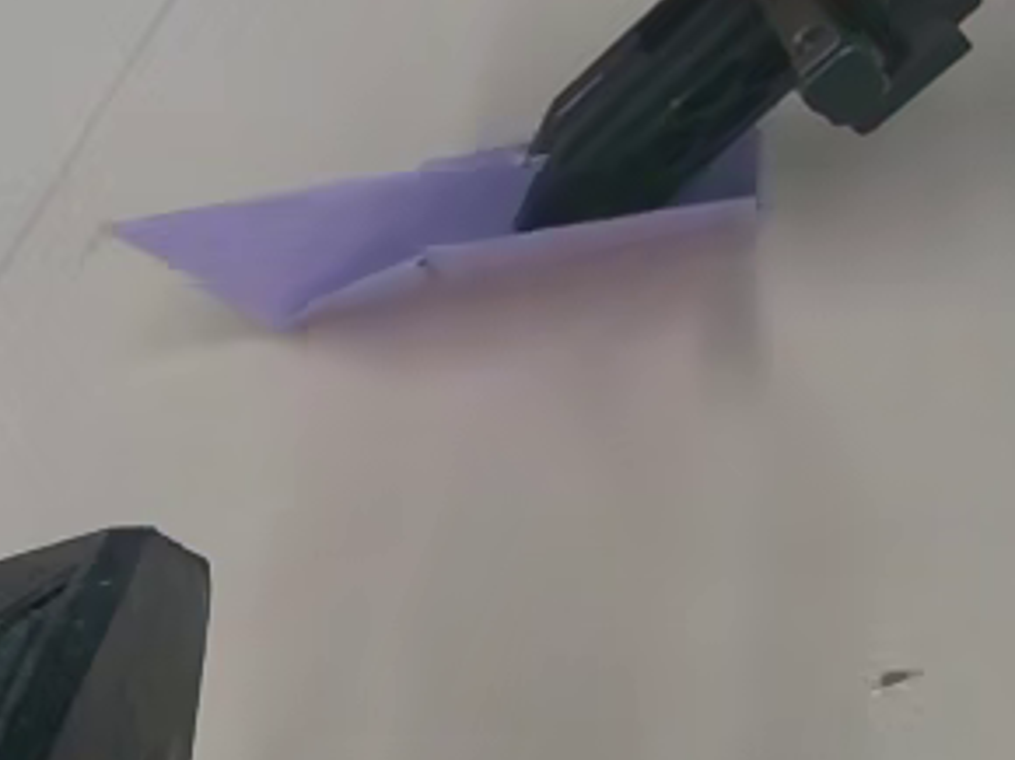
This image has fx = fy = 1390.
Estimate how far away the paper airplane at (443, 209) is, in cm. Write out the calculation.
Actual size: about 2.6 cm
Opposite edges: (434, 162), (457, 275)
Apparent size = sqrt((457 - 434)^2 + (275 - 162)^2) = 115 px
Distance from the camera = focal length * actual size / apparent size = 1390 * 2.6 / 115 = 31.4 cm
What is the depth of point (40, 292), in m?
0.333
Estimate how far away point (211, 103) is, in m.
0.380
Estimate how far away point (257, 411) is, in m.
0.296
